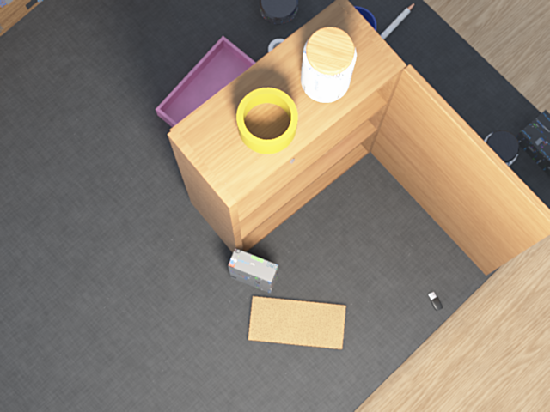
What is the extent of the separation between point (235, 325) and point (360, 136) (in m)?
0.472

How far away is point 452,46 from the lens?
2198mm

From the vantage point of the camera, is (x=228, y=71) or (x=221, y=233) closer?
(x=221, y=233)

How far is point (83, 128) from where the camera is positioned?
7.060ft

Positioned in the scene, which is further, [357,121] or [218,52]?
[218,52]

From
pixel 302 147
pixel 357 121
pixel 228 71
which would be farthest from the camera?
pixel 228 71

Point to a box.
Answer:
[253,270]

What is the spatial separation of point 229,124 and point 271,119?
0.229ft

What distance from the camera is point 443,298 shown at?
208.3 centimetres

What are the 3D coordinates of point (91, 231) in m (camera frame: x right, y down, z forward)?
(-0.387, 0.053, 2.105)

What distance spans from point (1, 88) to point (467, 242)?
1.048 m

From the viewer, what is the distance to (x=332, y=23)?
164.7 centimetres

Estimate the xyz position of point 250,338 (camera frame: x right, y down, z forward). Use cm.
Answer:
(-5.0, 27.1, 204.0)

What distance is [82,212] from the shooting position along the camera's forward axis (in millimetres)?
2113

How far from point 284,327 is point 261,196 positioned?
39.2 cm

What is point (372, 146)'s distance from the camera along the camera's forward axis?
210.4cm

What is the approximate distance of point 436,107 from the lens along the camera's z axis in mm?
1636

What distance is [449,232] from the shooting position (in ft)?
6.850
